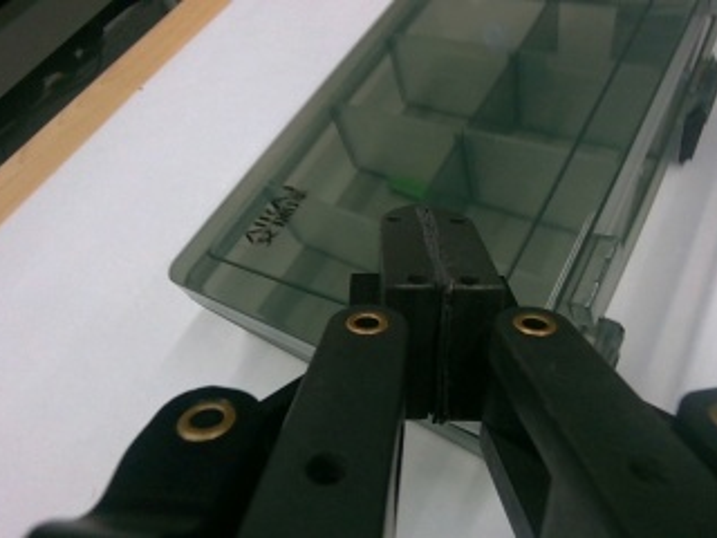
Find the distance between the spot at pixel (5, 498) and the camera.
203 millimetres
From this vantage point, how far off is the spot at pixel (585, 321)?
125 millimetres
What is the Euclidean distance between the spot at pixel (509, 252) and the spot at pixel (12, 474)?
224 millimetres
